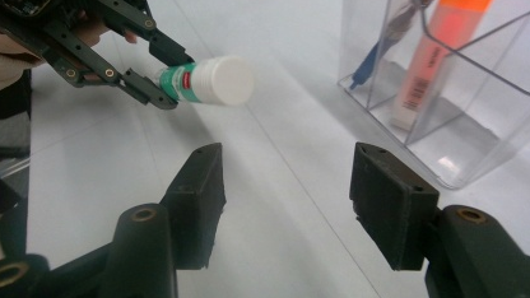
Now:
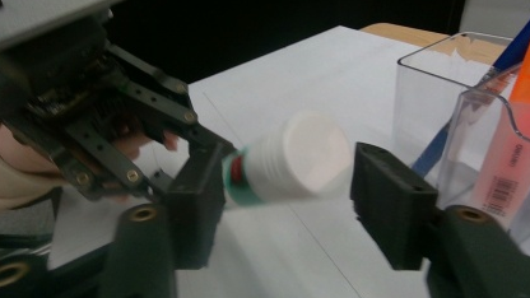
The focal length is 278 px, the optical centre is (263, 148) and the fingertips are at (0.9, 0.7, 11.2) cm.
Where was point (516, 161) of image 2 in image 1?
[433, 62]
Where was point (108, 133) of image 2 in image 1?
[71, 21]
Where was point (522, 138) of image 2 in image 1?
[438, 43]
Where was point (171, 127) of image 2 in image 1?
[132, 29]
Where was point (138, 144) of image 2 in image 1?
[99, 32]
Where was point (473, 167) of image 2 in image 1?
[401, 68]
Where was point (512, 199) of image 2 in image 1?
[425, 96]
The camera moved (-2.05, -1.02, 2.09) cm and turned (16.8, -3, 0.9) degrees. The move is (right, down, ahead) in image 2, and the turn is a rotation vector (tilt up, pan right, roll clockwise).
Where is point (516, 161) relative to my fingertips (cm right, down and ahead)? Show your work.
Same point in image 1: (433, 62)
Lens distortion: small
Corrected for the turn = (433, 62) rotated by (-16.8, 3, -0.9) degrees = (444, 142)
Parallax in x = 444 - 516 = -72 px
Pixels from centre = 444 - 263 = 181 px
Depth = (focal length × move right - pixels from centre × move ahead) / parallax = (278 × (-2.05) - 181 × 2.09) / (-72) = (-569.9 - 378.29) / (-72) = -948.19 / (-72) = 13.2 cm
Right of the camera ≈ 12.2 cm
Down from the camera ≈ 0.6 cm
Offset = (right, down, depth) - fingertips = (12.2, 0.6, 13.2) - (0.9, 0.7, 11.2) = (11.3, -0.1, 2.0) cm
If I closed now, would that point be between the fingertips? no
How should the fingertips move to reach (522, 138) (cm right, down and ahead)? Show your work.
Same point in image 1: (438, 43)
Lens distortion: small
Corrected for the turn = (438, 43) rotated by (-16.8, 3, -0.9) degrees = (446, 124)
Parallax in x = 446 - 522 = -76 px
Pixels from centre = 446 - 263 = 183 px
Depth = (focal length × move right - pixels from centre × move ahead) / parallax = (278 × (-2.05) - 183 × 2.09) / (-76) = (-569.9 - 382.47) / (-76) = -952.37 / (-76) = 12.5 cm
Right of the camera ≈ 11.8 cm
Down from the camera ≈ -0.5 cm
Offset = (right, down, depth) - fingertips = (11.8, -0.5, 12.5) - (0.9, 0.7, 11.2) = (10.9, -1.2, 1.3) cm
If I closed now, would that point be between the fingertips? no
